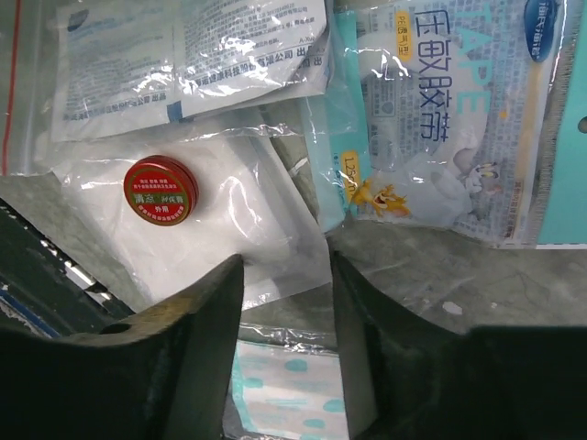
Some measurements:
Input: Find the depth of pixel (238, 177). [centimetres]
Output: 13.2 cm
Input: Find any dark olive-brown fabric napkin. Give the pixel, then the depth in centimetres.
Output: I can't see the dark olive-brown fabric napkin here.
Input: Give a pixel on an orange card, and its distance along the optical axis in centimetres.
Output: I can't see the orange card here.
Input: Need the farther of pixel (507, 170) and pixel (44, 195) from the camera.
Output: Pixel (44, 195)
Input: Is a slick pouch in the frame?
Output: Yes
